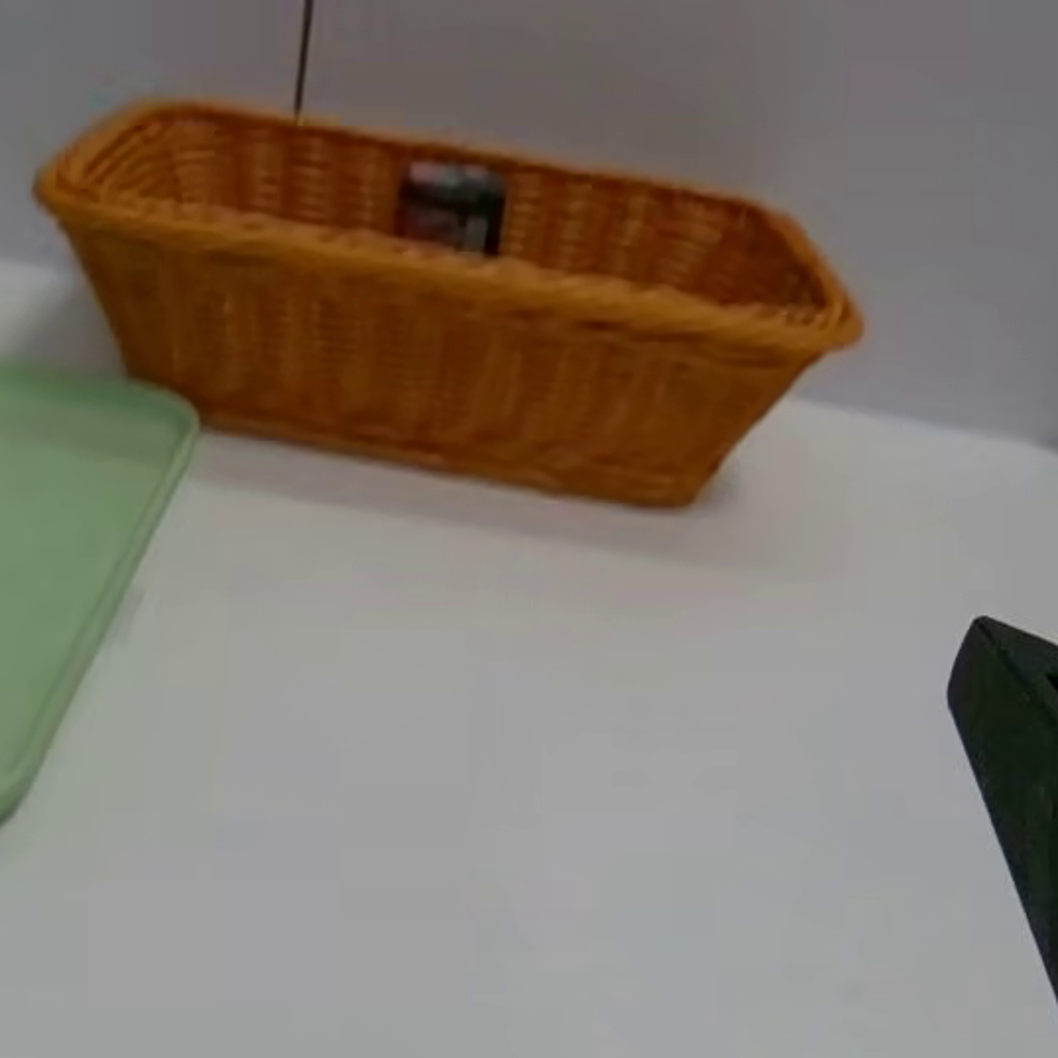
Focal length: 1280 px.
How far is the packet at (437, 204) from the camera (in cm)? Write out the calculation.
Actual size ≈ 4.0 cm
Endpoints: (400, 199), (503, 214)
Size in pixels = sqrt((503 - 400)^2 + (214 - 199)^2) = 104 px
Depth = focal length * actual size / size in pixels = 1280 * 4.0 / 104 = 49.2 cm
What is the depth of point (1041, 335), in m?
0.598
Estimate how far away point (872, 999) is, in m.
0.290
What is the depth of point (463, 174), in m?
0.495
